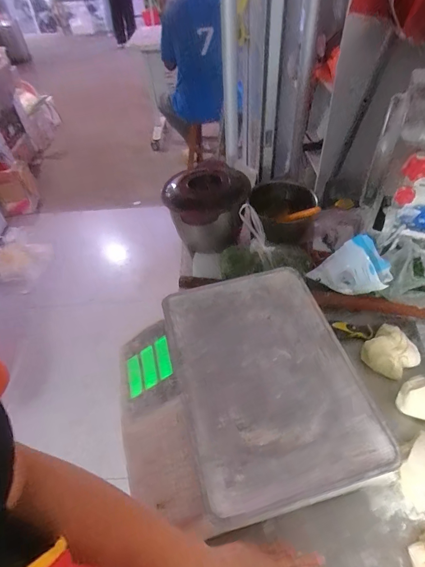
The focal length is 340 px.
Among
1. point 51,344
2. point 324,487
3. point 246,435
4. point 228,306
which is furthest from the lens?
point 51,344

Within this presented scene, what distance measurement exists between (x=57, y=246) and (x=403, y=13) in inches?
65.47

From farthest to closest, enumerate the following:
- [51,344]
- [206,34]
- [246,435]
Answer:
[206,34] > [51,344] > [246,435]

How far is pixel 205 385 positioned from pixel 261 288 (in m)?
0.20

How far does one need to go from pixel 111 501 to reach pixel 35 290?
1.48 m

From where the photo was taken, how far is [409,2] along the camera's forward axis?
0.57 m

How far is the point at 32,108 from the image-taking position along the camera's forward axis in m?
2.12

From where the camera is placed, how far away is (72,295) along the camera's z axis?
1.66 m

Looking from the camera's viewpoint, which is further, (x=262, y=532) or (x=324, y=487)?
(x=262, y=532)

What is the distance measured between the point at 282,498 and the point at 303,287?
1.043 ft

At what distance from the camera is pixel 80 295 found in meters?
1.67

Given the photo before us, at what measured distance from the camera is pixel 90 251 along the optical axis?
1.82m

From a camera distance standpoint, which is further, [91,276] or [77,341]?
[91,276]

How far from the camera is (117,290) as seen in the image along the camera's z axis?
1680 millimetres

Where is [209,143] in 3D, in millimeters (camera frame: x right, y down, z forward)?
(-22, -954, 2359)

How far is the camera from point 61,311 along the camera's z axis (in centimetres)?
159.3

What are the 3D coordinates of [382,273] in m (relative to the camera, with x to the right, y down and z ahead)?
(0.303, -0.018, 0.604)

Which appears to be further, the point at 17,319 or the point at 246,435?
the point at 17,319

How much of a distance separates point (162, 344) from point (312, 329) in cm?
24.6

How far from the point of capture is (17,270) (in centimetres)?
165.3

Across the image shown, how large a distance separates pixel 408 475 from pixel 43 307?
1538 mm

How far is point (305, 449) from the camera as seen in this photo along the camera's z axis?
0.42 m

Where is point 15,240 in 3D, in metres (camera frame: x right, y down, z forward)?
(-0.974, -0.209, 1.708)
